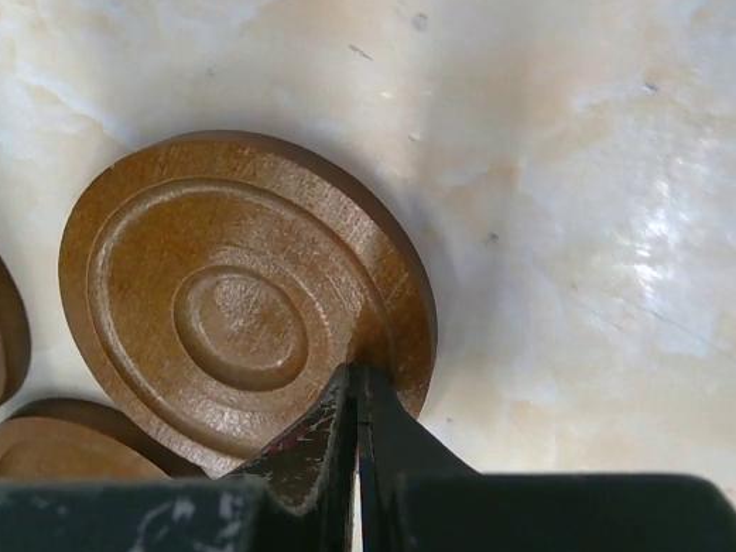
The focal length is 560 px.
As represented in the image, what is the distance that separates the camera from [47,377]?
7.85 inches

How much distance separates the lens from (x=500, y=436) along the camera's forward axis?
0.522 feet

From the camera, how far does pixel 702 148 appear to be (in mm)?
115

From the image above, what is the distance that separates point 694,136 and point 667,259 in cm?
2.8

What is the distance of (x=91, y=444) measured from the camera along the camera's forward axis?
7.61 inches

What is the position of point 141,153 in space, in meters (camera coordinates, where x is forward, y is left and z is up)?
(0.140, 0.057, 0.031)

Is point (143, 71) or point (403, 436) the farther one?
point (143, 71)

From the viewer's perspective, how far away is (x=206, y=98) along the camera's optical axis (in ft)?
0.453

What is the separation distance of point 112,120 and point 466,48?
0.094 meters

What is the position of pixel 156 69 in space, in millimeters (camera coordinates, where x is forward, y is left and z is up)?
(138, 52, 51)

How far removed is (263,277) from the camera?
0.147 metres

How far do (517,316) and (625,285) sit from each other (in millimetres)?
27

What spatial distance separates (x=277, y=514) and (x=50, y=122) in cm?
15.5

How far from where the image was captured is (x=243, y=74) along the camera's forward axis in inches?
5.24

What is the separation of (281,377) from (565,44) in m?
0.111

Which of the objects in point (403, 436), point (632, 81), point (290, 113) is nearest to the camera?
point (403, 436)

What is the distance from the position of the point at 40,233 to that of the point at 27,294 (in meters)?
0.026

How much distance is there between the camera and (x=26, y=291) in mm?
183

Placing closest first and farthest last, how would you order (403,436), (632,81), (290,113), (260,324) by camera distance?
(403,436) → (632,81) → (290,113) → (260,324)

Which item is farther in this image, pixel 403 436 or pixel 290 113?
pixel 290 113

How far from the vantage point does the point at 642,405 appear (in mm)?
143

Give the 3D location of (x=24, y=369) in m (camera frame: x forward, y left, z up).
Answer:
(0.196, 0.122, -0.033)
